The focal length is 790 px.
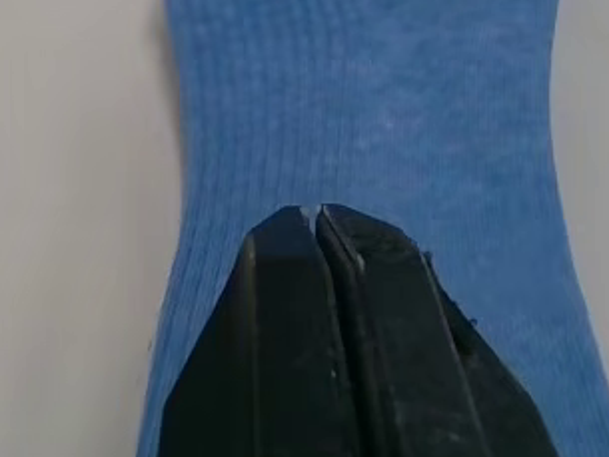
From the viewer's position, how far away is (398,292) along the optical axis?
73 mm

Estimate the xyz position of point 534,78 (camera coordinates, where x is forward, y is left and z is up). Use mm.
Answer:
(175, -50, 33)

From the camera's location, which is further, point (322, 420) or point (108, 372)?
point (108, 372)

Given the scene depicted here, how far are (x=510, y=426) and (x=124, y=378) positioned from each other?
0.099m

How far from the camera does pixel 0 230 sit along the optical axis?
0.173 metres

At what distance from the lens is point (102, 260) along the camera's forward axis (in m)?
0.166

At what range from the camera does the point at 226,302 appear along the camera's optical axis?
73 mm

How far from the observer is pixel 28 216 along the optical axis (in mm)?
175

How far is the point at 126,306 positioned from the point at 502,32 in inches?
3.97

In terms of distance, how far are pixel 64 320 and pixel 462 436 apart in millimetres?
113

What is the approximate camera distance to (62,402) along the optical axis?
0.147m

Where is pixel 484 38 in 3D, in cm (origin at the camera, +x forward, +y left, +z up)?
(17.5, -4.0, 4.2)

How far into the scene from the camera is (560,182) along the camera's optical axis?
176mm

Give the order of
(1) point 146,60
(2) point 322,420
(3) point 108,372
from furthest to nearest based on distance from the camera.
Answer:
(1) point 146,60, (3) point 108,372, (2) point 322,420

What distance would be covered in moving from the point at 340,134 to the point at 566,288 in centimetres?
5.2

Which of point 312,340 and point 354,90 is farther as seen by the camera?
point 354,90

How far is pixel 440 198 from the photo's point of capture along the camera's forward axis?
6.17 inches

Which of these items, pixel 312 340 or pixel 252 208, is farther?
pixel 252 208

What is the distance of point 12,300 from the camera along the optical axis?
161mm

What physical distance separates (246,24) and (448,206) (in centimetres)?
6.0

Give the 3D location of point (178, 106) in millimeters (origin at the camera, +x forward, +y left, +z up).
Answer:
(194, 31, 30)

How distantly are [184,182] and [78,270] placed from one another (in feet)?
0.102

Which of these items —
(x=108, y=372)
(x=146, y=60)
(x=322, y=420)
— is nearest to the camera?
(x=322, y=420)
